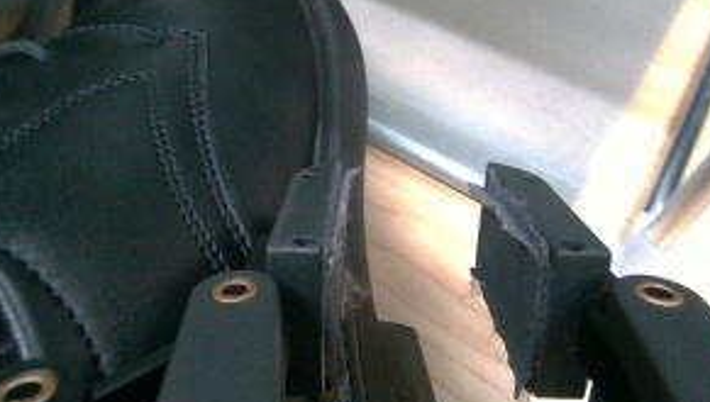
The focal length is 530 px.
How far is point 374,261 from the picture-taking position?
0.196 meters

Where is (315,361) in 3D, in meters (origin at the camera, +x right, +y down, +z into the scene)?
(-0.006, 0.023, 0.078)

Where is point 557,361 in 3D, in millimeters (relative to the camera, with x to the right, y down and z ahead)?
(30, 24, 79)

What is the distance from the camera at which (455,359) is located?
177 millimetres

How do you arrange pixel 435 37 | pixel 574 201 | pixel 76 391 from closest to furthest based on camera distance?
pixel 76 391 → pixel 574 201 → pixel 435 37

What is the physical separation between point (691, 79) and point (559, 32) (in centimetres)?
6.5

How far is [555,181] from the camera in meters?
0.214

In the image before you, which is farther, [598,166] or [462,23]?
[462,23]

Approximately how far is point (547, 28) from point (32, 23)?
25.1 centimetres

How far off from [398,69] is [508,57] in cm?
5.4

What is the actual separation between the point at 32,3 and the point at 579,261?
0.903 feet

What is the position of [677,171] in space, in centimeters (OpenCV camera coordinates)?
(13.1, -1.2, 21.3)

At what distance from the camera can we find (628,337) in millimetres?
65

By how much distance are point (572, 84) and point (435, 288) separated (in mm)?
124

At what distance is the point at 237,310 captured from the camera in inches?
2.64

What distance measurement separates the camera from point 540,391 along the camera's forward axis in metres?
0.081

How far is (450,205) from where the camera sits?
0.691 ft

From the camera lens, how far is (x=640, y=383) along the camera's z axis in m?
0.061

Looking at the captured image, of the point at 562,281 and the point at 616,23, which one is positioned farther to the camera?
the point at 616,23

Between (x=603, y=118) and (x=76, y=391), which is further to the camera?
(x=603, y=118)

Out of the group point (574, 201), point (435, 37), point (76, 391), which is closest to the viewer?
point (76, 391)

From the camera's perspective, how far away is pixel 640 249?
177mm
